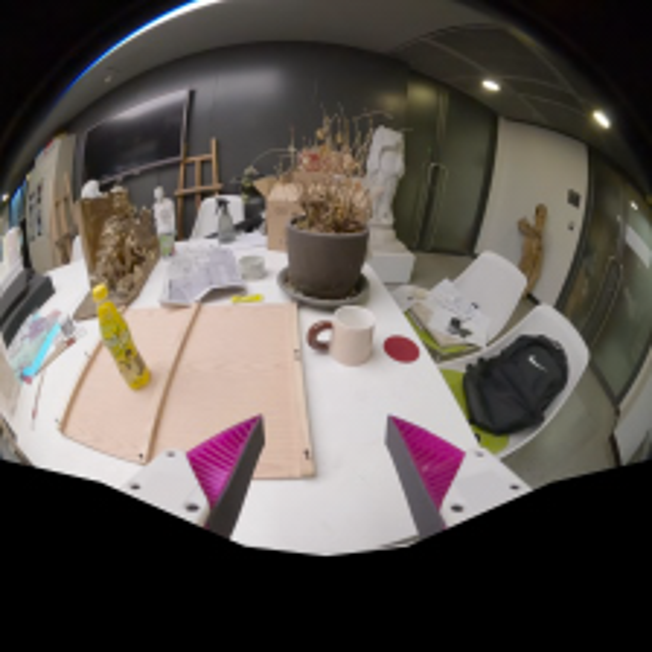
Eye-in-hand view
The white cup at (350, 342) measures 10.6 centimetres across.
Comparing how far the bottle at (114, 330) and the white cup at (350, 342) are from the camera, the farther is the white cup.
